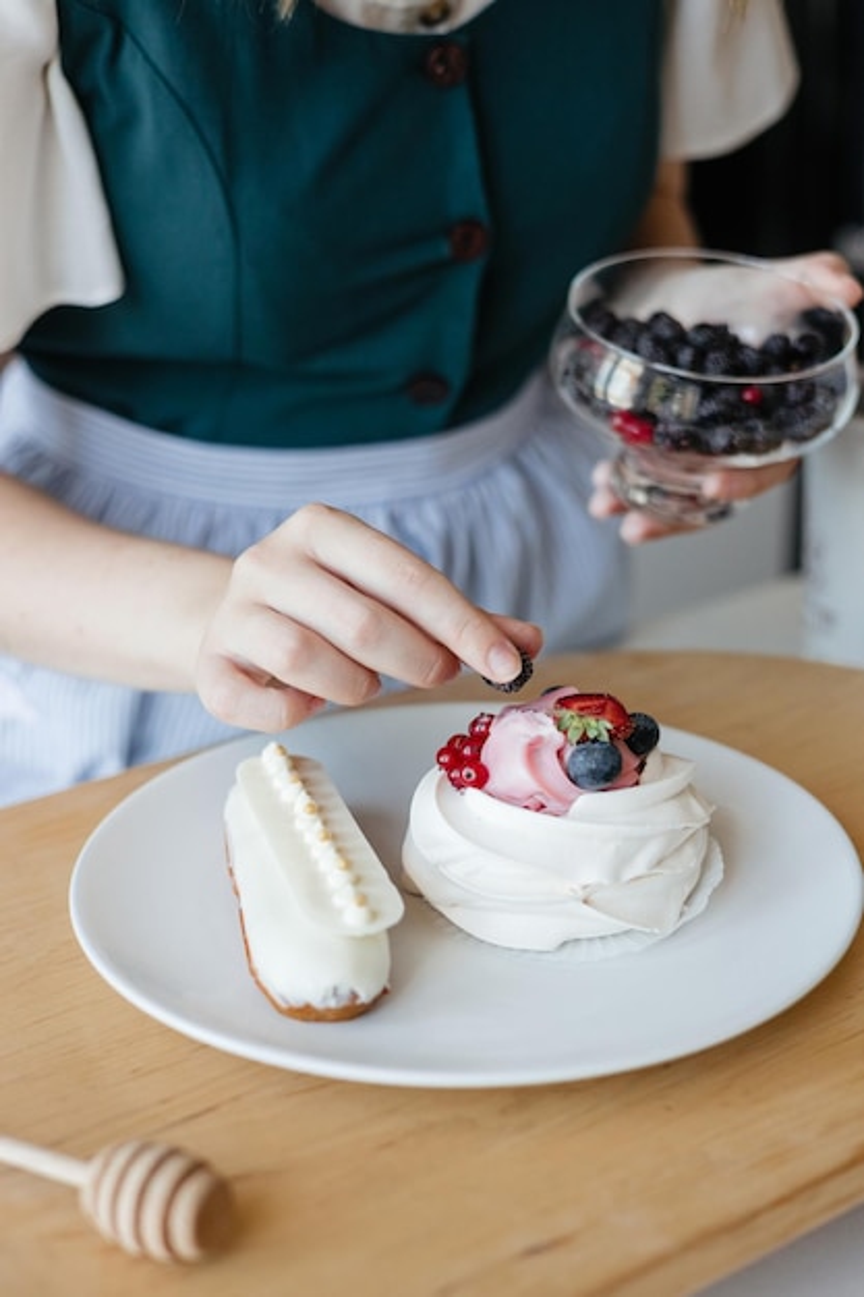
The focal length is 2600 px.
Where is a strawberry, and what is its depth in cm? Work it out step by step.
Location: (591, 717)
Edges: (556, 713), (632, 724)
Size in pixels = √((632 − 556)² + (724 − 713)²) = 77 px
True size ≈ 2.4 cm
Distance = focal length × true size ÷ size in pixels = 2600 × 2.4 ÷ 77 = 81.0 cm
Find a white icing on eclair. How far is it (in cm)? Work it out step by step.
Location: (307, 885)
Edges: (266, 746), (344, 1003)
Size in pixels = √((344 − 266)² + (1003 − 746)²) = 269 px
True size ≈ 7.9 cm
Distance = focal length × true size ÷ size in pixels = 2600 × 7.9 ÷ 269 = 76.4 cm
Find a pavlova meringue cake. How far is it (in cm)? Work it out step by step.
Location: (560, 827)
Edges: (411, 823), (709, 831)
Size in pixels = √((709 − 411)² + (831 − 823)²) = 298 px
True size ≈ 9.0 cm
Distance = focal length × true size ÷ size in pixels = 2600 × 9.0 ÷ 298 = 78.5 cm
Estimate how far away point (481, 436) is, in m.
1.108
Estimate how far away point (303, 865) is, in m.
0.770
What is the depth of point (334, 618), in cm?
78.0
